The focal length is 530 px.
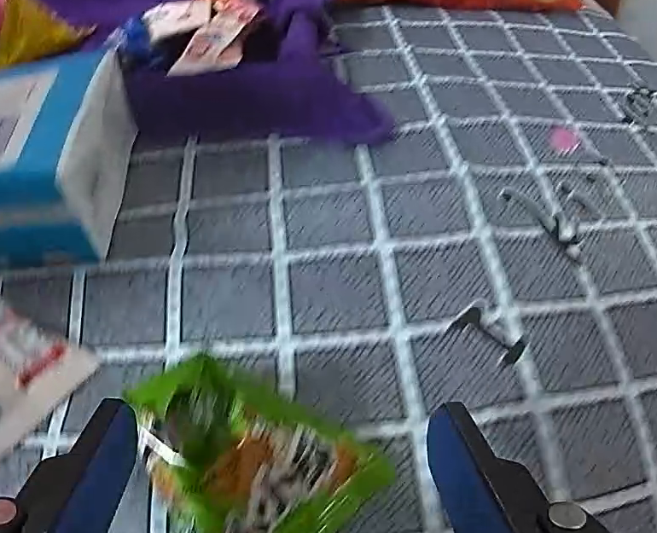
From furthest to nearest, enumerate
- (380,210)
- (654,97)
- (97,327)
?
(654,97)
(380,210)
(97,327)

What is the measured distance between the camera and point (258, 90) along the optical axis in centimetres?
24.5

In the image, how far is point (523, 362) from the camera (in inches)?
7.21

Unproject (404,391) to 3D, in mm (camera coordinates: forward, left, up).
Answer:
(179, -27, -43)

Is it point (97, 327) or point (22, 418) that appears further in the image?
point (97, 327)

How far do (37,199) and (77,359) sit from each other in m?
0.065

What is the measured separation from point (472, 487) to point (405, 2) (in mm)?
359

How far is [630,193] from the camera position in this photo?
23.8cm

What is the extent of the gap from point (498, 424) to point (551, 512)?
3.88 inches

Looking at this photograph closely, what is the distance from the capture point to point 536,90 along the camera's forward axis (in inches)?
11.50

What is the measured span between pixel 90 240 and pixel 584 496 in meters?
0.213

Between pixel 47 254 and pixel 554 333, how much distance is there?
8.42 inches

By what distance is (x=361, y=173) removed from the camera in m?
0.245

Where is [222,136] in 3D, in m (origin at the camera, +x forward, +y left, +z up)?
(0.266, 0.055, 0.069)

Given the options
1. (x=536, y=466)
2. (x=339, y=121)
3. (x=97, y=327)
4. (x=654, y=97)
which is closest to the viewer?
(x=536, y=466)

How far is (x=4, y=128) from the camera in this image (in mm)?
189

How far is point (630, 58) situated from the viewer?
330 millimetres

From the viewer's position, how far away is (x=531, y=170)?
0.803 ft

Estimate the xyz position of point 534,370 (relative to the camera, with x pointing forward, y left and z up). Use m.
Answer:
(0.181, -0.076, -0.038)

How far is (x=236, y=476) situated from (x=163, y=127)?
193 millimetres

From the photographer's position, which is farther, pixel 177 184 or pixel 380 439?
pixel 177 184

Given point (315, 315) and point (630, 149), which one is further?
point (630, 149)

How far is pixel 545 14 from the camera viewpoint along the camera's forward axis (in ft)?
1.184
